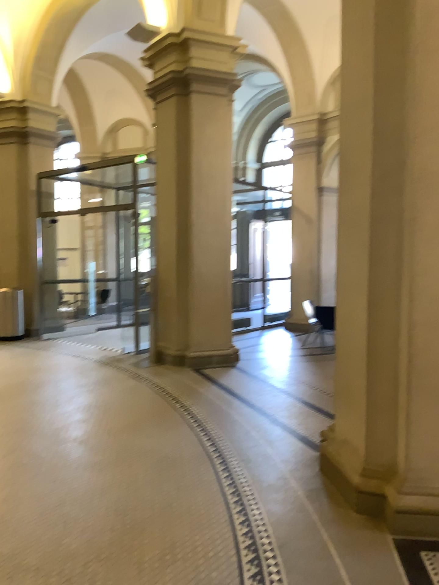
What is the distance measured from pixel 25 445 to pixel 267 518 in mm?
2194

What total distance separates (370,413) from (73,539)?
6.15 feet

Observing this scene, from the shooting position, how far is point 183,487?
331 cm

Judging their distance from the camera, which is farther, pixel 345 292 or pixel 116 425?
pixel 116 425

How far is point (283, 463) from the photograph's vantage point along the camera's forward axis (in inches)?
145

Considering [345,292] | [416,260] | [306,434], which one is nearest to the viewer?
[416,260]

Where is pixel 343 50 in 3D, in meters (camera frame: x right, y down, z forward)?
(0.83, -1.57, 3.23)

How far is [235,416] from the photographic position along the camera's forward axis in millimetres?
4777

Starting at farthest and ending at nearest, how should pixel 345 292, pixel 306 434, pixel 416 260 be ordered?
pixel 306 434 > pixel 345 292 > pixel 416 260

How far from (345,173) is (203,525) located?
2339 millimetres

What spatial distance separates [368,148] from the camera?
2.96 metres

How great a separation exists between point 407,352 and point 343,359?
54cm

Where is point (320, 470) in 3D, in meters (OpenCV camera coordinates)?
(0.74, 1.34, 3.54)

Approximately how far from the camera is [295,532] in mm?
2771

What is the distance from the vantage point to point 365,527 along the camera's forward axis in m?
2.81

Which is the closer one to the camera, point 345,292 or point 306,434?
point 345,292

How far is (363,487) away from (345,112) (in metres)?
2.36

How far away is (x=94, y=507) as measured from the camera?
304cm

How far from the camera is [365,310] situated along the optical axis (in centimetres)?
302

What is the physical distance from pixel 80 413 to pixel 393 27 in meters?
4.16

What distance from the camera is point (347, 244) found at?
3.18 m

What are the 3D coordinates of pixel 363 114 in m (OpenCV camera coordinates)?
(0.89, -1.05, 2.97)
